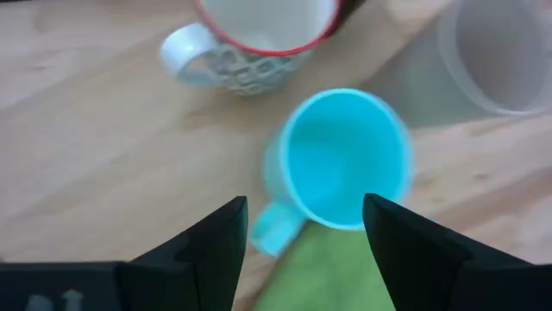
Suppose a light puff of air blows the bright blue mug at pixel (338, 155) slightly toward the camera's left. Do the bright blue mug at pixel (338, 155) and the white patterned mug at pixel (254, 38) end up closer together or further apart?
=> Closer together
From the viewpoint of someone facing the lens, which side is the white patterned mug at pixel (254, 38) on when compared to the bright blue mug at pixel (338, 155), right or left?
=> Right
Suppose a laser rangefinder on the camera measures both. Which reflection returns later, the bright blue mug at pixel (338, 155) or the white patterned mug at pixel (254, 38)?
=> The bright blue mug
If an editor dragged the two together until they overlapped, respecting occlusion by depth, which of the white patterned mug at pixel (254, 38) or the bright blue mug at pixel (338, 155) would get covered?
=> The bright blue mug
Reading the image line by line, starting at the top like a page of text, which of the bright blue mug at pixel (338, 155) or the white patterned mug at pixel (254, 38) comes later?
=> The bright blue mug
